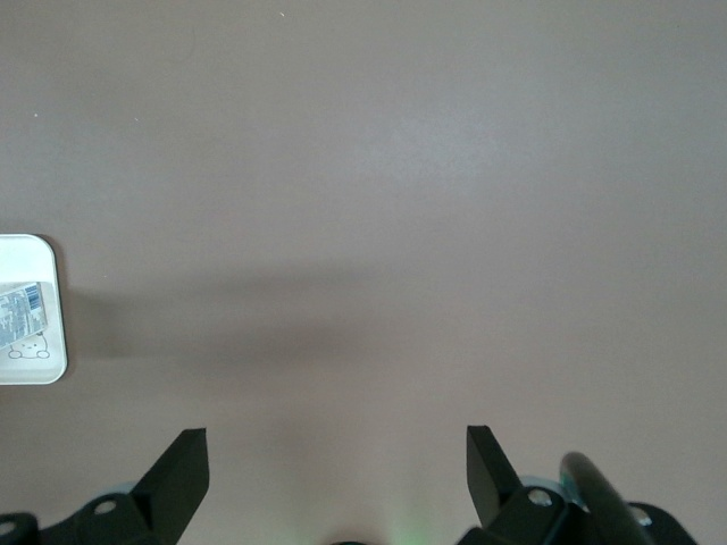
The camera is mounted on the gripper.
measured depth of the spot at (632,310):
62 cm
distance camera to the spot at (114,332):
64 cm
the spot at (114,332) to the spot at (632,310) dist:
75 cm
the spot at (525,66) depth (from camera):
57 cm
